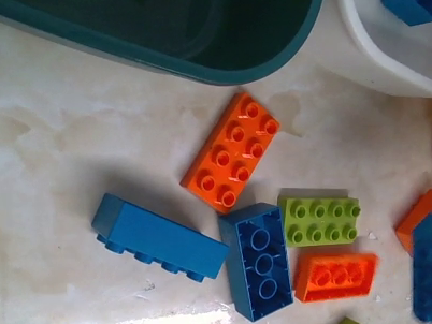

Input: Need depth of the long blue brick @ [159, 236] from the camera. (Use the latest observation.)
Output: Maybe 0.203 m.
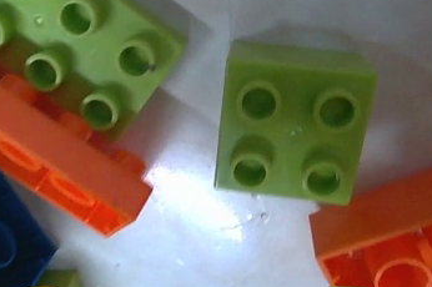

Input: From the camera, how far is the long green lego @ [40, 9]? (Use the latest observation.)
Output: Roughly 0.114 m.
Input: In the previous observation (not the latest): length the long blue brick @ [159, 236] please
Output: It comes to about 0.070 m.
